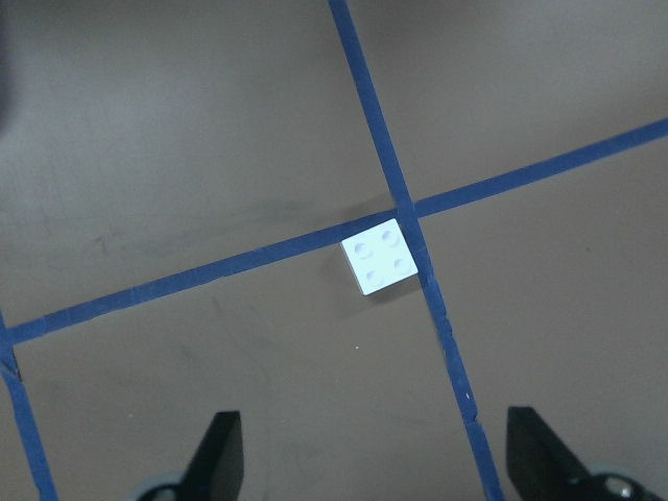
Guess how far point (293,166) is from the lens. Point (293,166) sits about 28.0 cm away.
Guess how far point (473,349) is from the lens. Point (473,349) sits about 28.0 cm away.
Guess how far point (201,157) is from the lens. Point (201,157) sits about 27.8 cm away.
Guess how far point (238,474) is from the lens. Point (238,474) sits about 13.9 cm away.
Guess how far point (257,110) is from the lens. Point (257,110) sits about 28.0 cm away.
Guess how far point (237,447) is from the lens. Point (237,447) sits about 14.0 cm away.
